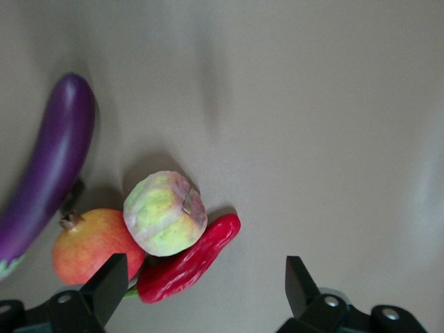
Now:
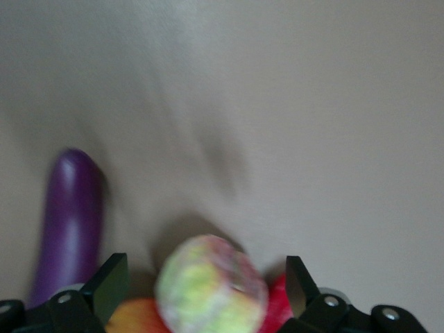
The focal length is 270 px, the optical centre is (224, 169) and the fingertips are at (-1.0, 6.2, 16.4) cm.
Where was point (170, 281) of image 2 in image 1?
[137, 197]
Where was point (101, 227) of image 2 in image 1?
[88, 145]
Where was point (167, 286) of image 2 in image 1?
[134, 200]
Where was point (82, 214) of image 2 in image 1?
[75, 130]
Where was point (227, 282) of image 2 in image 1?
[179, 205]
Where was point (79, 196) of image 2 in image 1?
[75, 116]
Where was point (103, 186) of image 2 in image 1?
[92, 112]
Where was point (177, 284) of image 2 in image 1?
[142, 200]
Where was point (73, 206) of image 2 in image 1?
[69, 122]
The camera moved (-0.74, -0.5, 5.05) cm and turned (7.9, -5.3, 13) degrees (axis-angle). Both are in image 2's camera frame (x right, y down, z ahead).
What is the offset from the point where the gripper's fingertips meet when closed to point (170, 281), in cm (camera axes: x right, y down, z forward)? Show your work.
In image 1: (137, 197)
Lens distortion: small
Corrected for the turn = (137, 197) rotated by (-7.9, 5.3, -13) degrees = (174, 250)
Shift in y = 250 - 281 = -31 px
Pixels from centre = 250 - 169 = 81 px
Depth = (focal length × move down - pixels from centre × move ahead) / shift = (270 × (-0.5) - 81 × 5.05) / (-31) = (-135 - 409.05) / (-31) = -544.05 / (-31) = 17.5 cm
Right of the camera = (x - centre x) × depth / focal length = (170 - 224) × 17.5 / 270 = -3.5 cm
Down from the camera = (y - centre y) × depth / focal length = (281 - 169) × 17.5 / 270 = 7.3 cm
From the fingertips = (right, down, depth) - fingertips = (-3.5, 7.3, 17.5) - (-1.0, 6.2, 16.4) = (-2.5, 1.1, 1.1) cm
Between the fingers? maybe
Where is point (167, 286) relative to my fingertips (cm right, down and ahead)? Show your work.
In image 1: (134, 200)
Lens distortion: small
Corrected for the turn = (134, 200) rotated by (-7.9, 5.3, -13) degrees = (172, 254)
Shift in y = 254 - 286 = -32 px
Pixels from centre = 254 - 169 = 85 px
Depth = (focal length × move down - pixels from centre × move ahead) / shift = (270 × (-0.5) - 85 × 5.05) / (-32) = (-135 - 429.25) / (-32) = -564.25 / (-32) = 17.6 cm
Right of the camera = (x - centre x) × depth / focal length = (167 - 224) × 17.6 / 270 = -3.7 cm
Down from the camera = (y - centre y) × depth / focal length = (286 - 169) × 17.6 / 270 = 7.6 cm
From the fingertips = (right, down, depth) - fingertips = (-3.7, 7.6, 17.6) - (-1.0, 6.2, 16.4) = (-2.7, 1.4, 1.2) cm
Between the fingers? maybe
